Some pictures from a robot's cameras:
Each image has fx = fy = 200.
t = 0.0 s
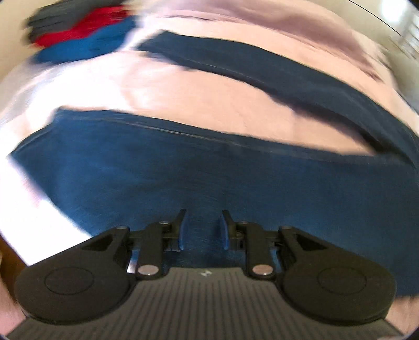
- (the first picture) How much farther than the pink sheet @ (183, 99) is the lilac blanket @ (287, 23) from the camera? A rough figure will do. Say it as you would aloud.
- one hundred sixty-five millimetres
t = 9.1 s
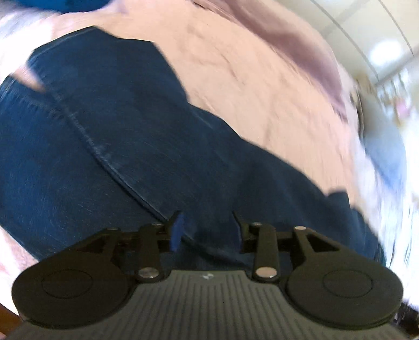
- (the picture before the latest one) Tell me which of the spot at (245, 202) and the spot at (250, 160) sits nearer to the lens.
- the spot at (245, 202)
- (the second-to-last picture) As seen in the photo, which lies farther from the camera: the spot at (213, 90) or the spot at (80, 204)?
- the spot at (213, 90)
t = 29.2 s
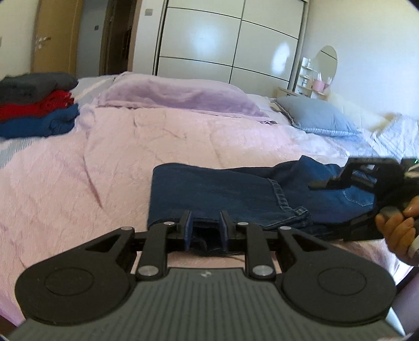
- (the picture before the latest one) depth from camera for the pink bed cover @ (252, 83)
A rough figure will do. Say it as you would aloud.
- three hundred seventy-seven millimetres
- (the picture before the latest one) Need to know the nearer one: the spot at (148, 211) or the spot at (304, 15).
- the spot at (148, 211)
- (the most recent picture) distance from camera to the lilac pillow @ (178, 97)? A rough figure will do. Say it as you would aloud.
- seven hundred thirty-nine millimetres
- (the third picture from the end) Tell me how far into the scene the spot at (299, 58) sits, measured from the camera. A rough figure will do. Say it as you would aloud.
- three hundred seventy-six millimetres
